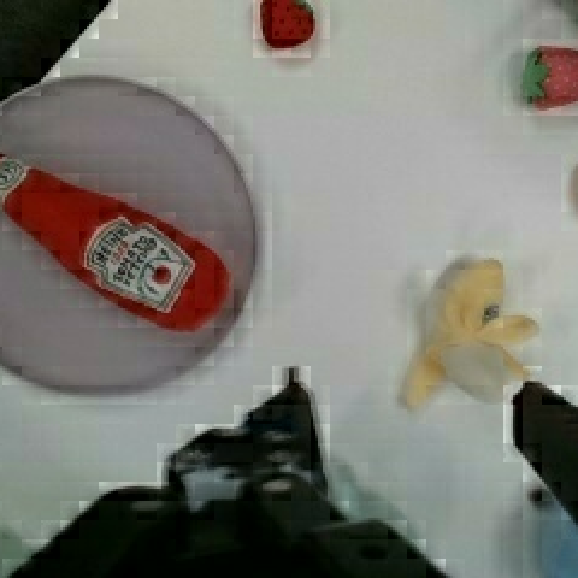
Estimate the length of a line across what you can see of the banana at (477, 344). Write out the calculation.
Physical span ≈ 7.7 cm
Endpoints: (436, 326), (522, 364)
Span in pixels = sqrt((522 - 436)^2 + (364 - 326)^2) = 94 px
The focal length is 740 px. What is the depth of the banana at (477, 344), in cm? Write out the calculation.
Depth = focal length * physical span / span in pixels = 740 * 7.7 / 94 = 60.6 cm
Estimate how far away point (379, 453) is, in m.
0.600
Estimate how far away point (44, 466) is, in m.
0.587
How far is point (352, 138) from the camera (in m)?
0.601
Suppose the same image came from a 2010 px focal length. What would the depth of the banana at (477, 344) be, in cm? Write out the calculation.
Depth = focal length * physical span / span in pixels = 2010 * 7.7 / 94 = 164.6 cm
